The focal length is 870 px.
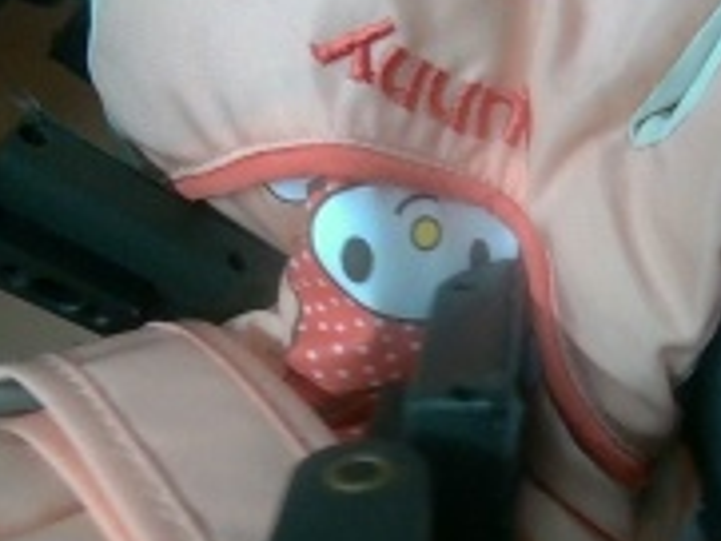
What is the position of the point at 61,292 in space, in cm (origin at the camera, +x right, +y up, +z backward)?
(-3.2, -0.3, -10.2)

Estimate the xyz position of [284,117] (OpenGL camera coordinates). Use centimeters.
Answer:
(-0.7, 1.6, -9.4)

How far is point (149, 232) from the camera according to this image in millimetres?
98

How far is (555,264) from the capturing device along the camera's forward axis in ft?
0.293

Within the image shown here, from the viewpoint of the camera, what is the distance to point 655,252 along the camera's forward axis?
8.3cm

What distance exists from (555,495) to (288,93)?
51mm

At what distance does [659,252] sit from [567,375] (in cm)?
1.6

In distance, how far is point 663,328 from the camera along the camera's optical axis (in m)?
0.082

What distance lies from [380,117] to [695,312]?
38mm

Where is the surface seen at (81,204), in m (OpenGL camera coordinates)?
(-0.028, 0.007, -0.096)

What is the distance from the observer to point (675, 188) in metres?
0.081

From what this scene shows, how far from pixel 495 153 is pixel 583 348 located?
23 mm

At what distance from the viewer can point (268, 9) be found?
3.65 inches

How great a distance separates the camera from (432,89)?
91mm

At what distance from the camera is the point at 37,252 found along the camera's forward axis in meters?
0.097

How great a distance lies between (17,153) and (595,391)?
2.53 inches

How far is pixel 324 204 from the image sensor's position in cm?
9.7
